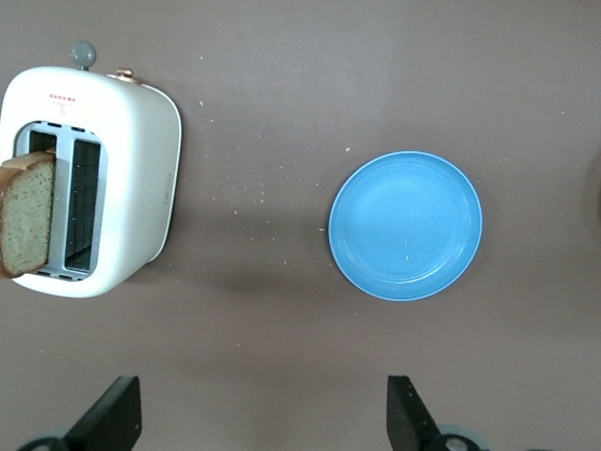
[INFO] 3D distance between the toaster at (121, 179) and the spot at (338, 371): 0.405m
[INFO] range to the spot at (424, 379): 0.613m
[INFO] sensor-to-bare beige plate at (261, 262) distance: not found
